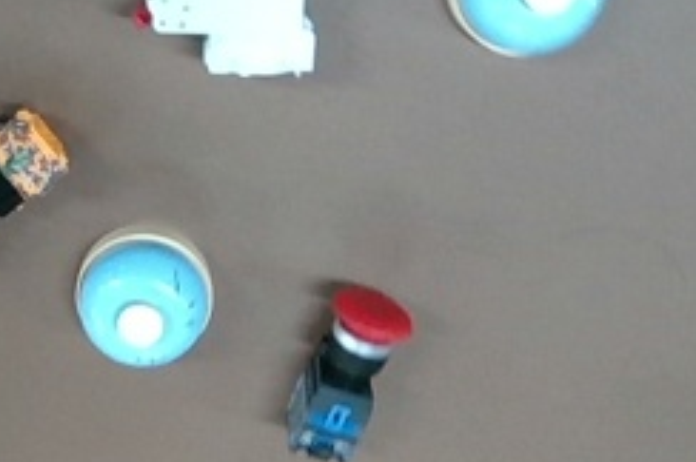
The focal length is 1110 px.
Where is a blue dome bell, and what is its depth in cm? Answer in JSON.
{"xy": [146, 298], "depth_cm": 48.4}
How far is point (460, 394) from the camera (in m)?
0.541
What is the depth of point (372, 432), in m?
0.548
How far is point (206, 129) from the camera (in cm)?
49.7
